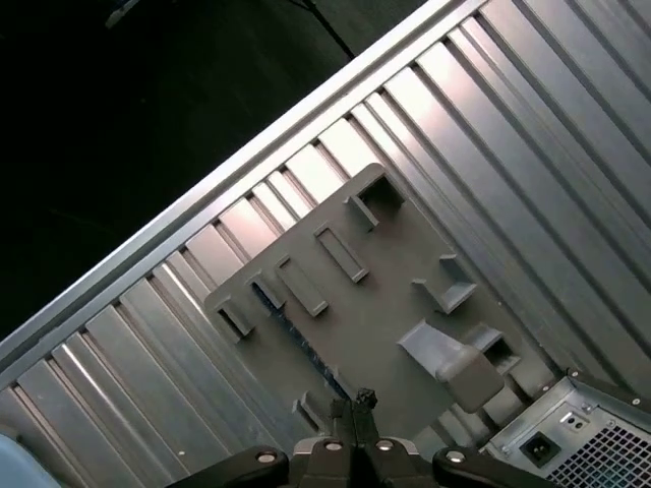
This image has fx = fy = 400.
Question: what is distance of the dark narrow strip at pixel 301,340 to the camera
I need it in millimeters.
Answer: 360mm.

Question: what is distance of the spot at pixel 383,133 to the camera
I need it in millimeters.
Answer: 379mm.

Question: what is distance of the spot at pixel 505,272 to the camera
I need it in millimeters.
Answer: 373mm.

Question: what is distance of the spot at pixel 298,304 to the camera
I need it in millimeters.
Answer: 365mm.

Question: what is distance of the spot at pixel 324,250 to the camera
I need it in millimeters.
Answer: 367mm.

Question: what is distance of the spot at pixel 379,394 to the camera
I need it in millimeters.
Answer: 364mm.

